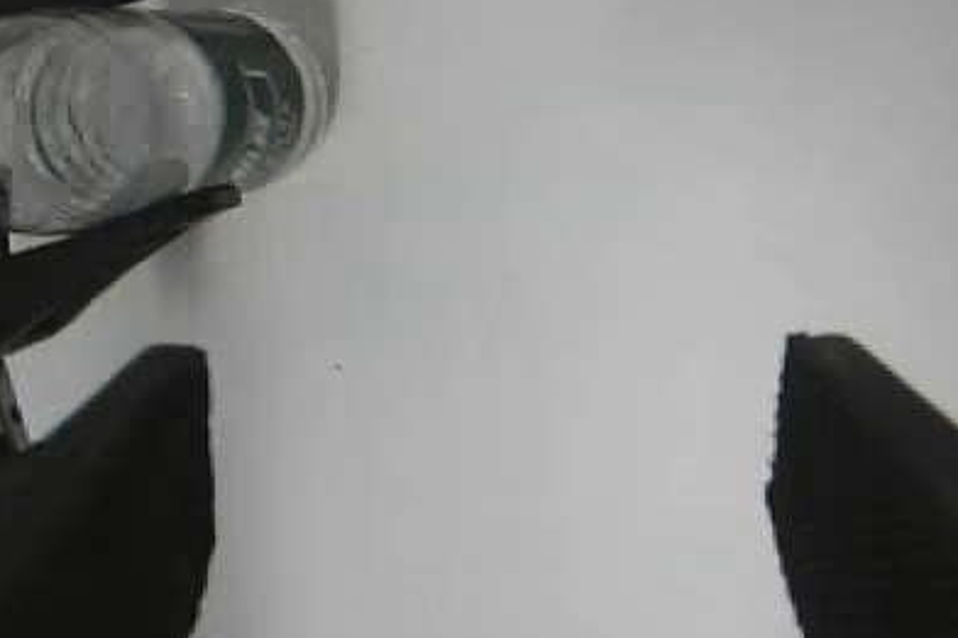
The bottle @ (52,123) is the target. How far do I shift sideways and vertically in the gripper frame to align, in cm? 10 to the left, then 3 down
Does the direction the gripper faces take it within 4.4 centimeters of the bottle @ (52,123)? No.
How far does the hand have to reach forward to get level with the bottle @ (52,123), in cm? 15
